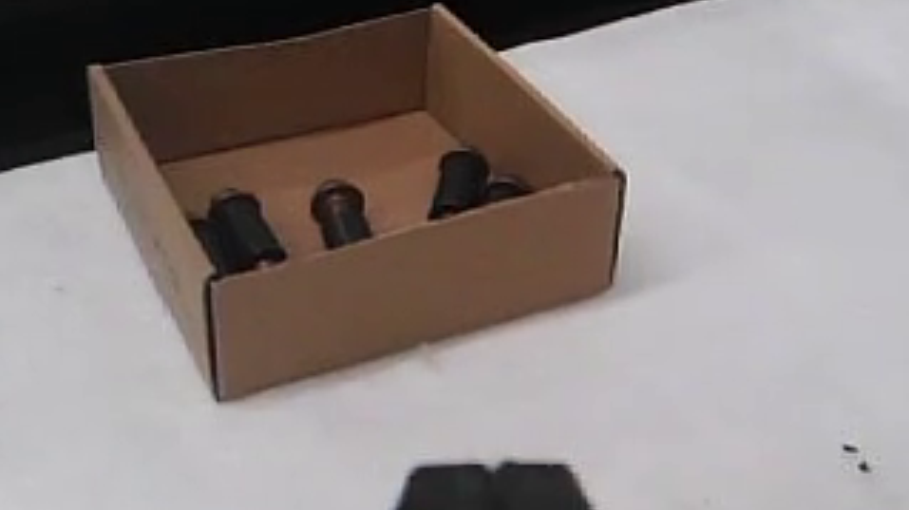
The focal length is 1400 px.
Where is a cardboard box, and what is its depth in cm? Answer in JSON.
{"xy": [363, 103], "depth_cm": 59.3}
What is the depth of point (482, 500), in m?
0.107
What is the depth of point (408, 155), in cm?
58.0
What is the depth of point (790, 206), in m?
0.558
